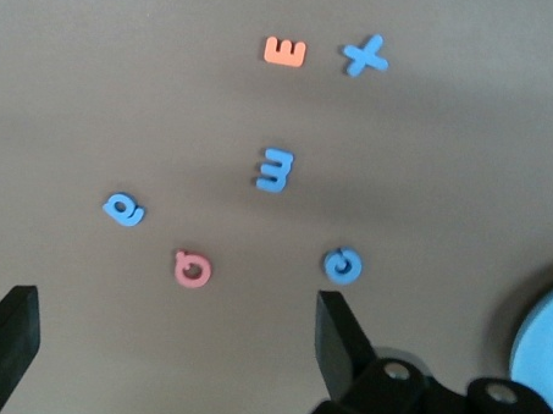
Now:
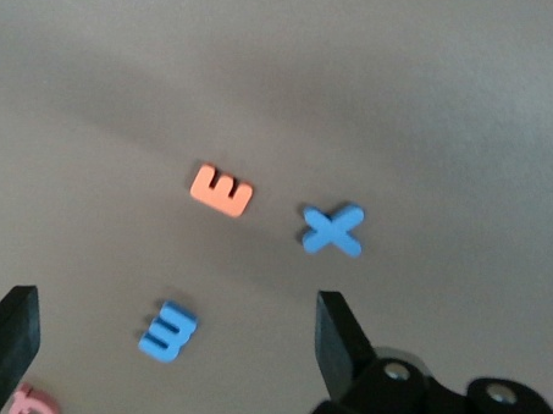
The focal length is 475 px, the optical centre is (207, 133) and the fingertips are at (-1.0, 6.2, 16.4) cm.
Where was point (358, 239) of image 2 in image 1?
[384, 57]
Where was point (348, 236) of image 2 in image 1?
[376, 56]
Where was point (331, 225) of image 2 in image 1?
[363, 52]
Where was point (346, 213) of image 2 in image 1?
[371, 40]
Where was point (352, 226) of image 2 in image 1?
[377, 49]
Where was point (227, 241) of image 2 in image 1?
[297, 88]
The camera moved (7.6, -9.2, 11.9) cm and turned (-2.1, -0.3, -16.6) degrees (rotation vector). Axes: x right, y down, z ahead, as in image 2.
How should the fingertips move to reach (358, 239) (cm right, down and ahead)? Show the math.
Match in image 1: (384, 57)
Lens distortion: small
With the camera's turn undone = (384, 57) rotated by (2.1, 0.3, 16.6) degrees = (405, 94)
Disparity in y = 94 - 239 = -145 px
Pixels from centre = 94 - 133 = -39 px
Depth = (focal length · move down - pixels from centre · move ahead) / disparity = (475 · (-9.2) - (-39) · 11.9) / (-145) = (-4370 - (-464.1)) / (-145) = -3905.9 / (-145) = 26.9 cm
Right of the camera = (x - centre x) · depth / focal length = (358 - 207) · 26.9 / 475 = 8.6 cm
Down from the camera = (y - centre y) · depth / focal length = (239 - 133) · 26.9 / 475 = 6.0 cm
Offset = (right, down, depth) - fingertips = (8.6, 6.0, 26.9) - (-1.0, 6.2, 16.4) = (9.6, -0.2, 10.5) cm
Would closing now pinch that exact spot? no
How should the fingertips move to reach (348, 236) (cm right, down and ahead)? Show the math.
Match in image 1: (376, 56)
Lens distortion: small
With the camera's turn undone = (376, 56) rotated by (2.1, 0.3, 16.6) degrees = (397, 90)
Disparity in y = 90 - 236 = -146 px
Pixels from centre = 90 - 133 = -43 px
Depth = (focal length · move down - pixels from centre · move ahead) / disparity = (475 · (-9.2) - (-43) · 11.9) / (-146) = (-4370 - (-511.7)) / (-146) = -3858.3 / (-146) = 26.4 cm
Right of the camera = (x - centre x) · depth / focal length = (348 - 207) · 26.4 / 475 = 7.8 cm
Down from the camera = (y - centre y) · depth / focal length = (236 - 133) · 26.4 / 475 = 5.7 cm
Offset = (right, down, depth) - fingertips = (7.8, 5.7, 26.4) - (-1.0, 6.2, 16.4) = (8.8, -0.5, 10.0) cm
Would closing now pinch that exact spot? no
